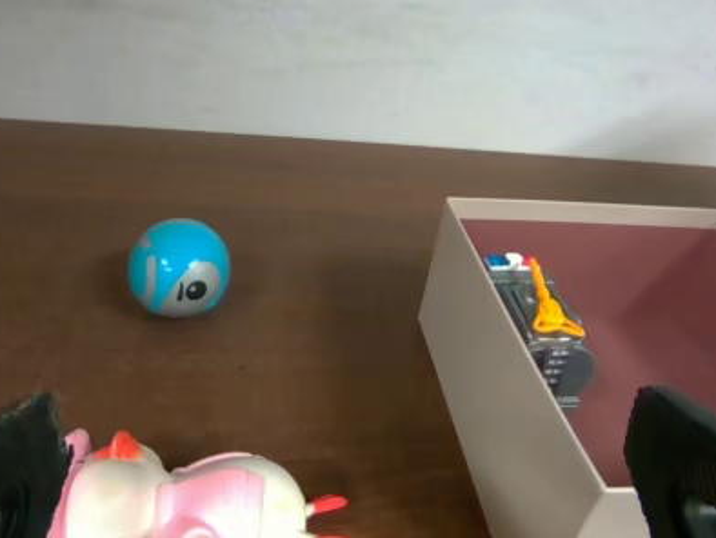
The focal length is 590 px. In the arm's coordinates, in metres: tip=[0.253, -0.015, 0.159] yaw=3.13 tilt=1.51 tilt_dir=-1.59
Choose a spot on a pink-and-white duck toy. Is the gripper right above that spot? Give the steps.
Pink-and-white duck toy: at (228, 498)
Going straight down, the gripper lands: below the image
Gap right in the image: about -0.029 m
Gap up in the image: about 0.067 m
Image right, in the arm's axes = (cos(yaw), sin(yaw)) = (cos(3.13), sin(3.13)) = (-1.000, 0.012)
Image up, in the arm's axes = (-sin(yaw), cos(yaw)) = (-0.012, -1.000)
Move = gap right * image right + gap up * image up = -0.029 * (-1.000, 0.012) + 0.067 * (-0.012, -1.000) = (0.028, -0.067) m
Target = tip + move = (0.253, -0.015) + (0.028, -0.067) = (0.281, -0.082) m
Length of the move = sqrt(0.028^2 + (-0.067)^2) = 0.073 m
Lined up (within 0.02 m)? 0.073 >= 0.02, so no
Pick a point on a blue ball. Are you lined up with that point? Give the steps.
Blue ball: at (179, 259)
Going straight down, the gripper lands: below the image
Gap right in the image: about -0.082 m
Gap up in the image: about 0.210 m
Image right, in the arm's axes = (cos(yaw), sin(yaw)) = (cos(3.13), sin(3.13)) = (-1.000, 0.012)
Image up, in the arm's axes = (-sin(yaw), cos(yaw)) = (-0.012, -1.000)
Move = gap right * image right + gap up * image up = -0.082 * (-1.000, 0.012) + 0.210 * (-0.012, -1.000) = (0.079, -0.211) m
Target = tip + move = (0.253, -0.015) + (0.079, -0.211) = (0.332, -0.226) m
Length of the move = sqrt(0.079^2 + (-0.211)^2) = 0.225 m
Lined up (within 0.02 m)? 0.225 >= 0.02, so no
